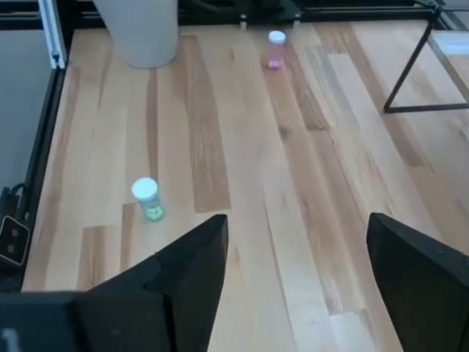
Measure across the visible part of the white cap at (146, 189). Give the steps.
True size ≈ 2.7 cm
Edge pixels: (131, 189), (157, 189)
Size in pixels = 157 − 131 = 26 px
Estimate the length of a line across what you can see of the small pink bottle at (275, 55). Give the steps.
True size ≈ 6.3 cm
Edge pixels: (275, 69), (277, 30)
Size in pixels = √((277 − 275)² + (69 − 30)²) = 39 px
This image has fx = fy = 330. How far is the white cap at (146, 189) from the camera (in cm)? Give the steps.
Depth = focal length × true size ÷ size in pixels = 330 × 2.7 ÷ 26 = 34.3 cm
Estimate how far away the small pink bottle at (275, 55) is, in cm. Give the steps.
Depth = focal length × true size ÷ size in pixels = 330 × 6.3 ÷ 39 = 53.3 cm
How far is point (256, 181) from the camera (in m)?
0.444
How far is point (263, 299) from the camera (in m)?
0.360
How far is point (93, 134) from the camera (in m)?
0.460
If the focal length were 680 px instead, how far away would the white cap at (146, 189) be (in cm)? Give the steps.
Depth = focal length × true size ÷ size in pixels = 680 × 2.7 ÷ 26 = 70.6 cm
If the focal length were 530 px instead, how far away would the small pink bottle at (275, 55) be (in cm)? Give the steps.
Depth = focal length × true size ÷ size in pixels = 530 × 6.3 ÷ 39 = 85.6 cm
